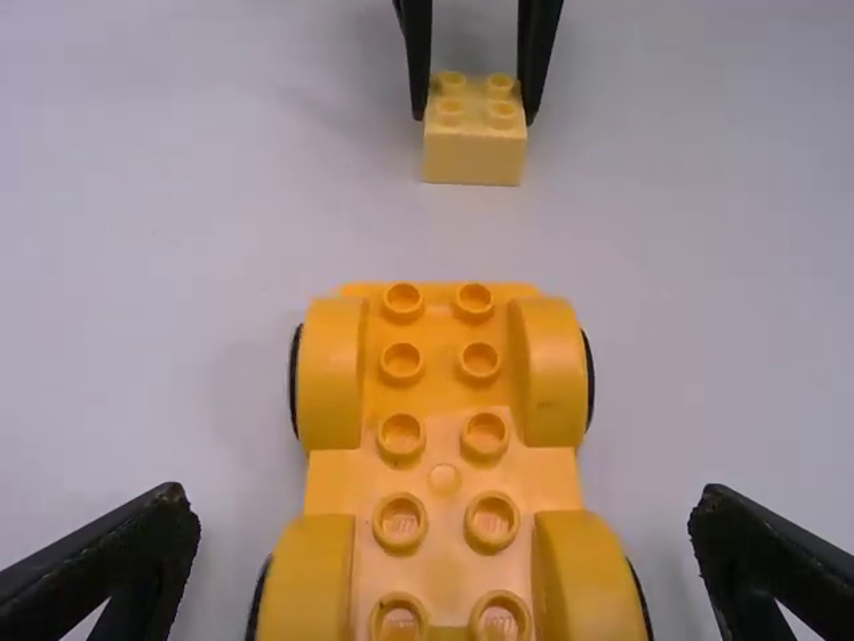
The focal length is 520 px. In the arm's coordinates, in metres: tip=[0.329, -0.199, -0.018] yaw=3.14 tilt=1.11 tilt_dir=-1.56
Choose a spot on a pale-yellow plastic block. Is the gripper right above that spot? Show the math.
Pale-yellow plastic block: at (475, 130)
Where the gripper would land: (441, 514)
Error right in the picture: about 0.013 m
Error up in the picture: about 0.117 m
Picture right, in the arm's axes = (cos(yaw), sin(yaw)) = (cos(3.14), sin(3.14)) = (-1.000, 0.002)
Picture up, in the arm's axes = (-sin(yaw), cos(yaw)) = (-0.002, -1.000)
Move = error right * picture right + error up * picture up = 0.013 * (-1.000, 0.002) + 0.117 * (-0.002, -1.000) = (-0.013, -0.117) m
Target = tip + move = (0.329, -0.199) + (-0.013, -0.117) = (0.316, -0.316) m
Length of the move = sqrt((-0.013)^2 + (-0.117)^2) = 0.118 m
Lined up (within 0.02 m)? 0.118 >= 0.02, so no
